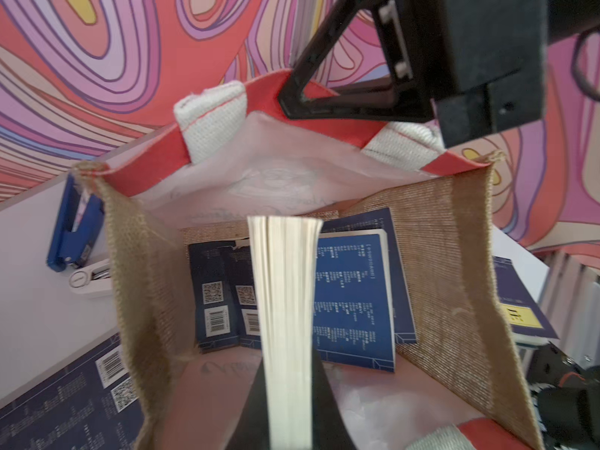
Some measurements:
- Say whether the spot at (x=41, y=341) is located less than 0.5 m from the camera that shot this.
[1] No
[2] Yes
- [2]
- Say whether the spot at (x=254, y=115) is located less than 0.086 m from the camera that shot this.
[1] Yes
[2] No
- [2]
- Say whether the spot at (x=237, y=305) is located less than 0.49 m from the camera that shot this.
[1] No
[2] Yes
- [2]
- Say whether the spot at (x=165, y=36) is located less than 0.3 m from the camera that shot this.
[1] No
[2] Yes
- [1]
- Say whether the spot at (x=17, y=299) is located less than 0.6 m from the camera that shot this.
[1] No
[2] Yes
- [2]
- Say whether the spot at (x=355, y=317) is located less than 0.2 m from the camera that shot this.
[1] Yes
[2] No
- [2]
